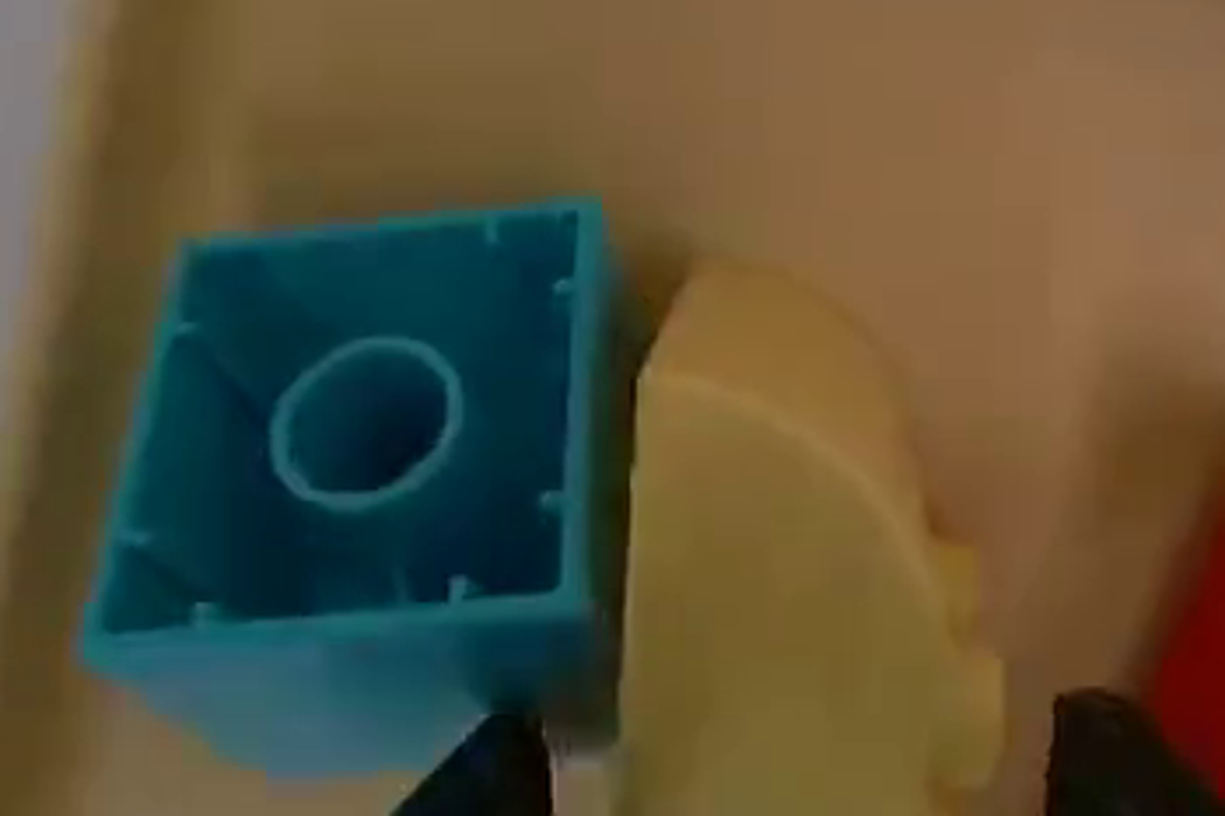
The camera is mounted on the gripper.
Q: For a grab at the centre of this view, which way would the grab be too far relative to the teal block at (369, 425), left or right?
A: Right.
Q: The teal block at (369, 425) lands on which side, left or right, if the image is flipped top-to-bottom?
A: Left.
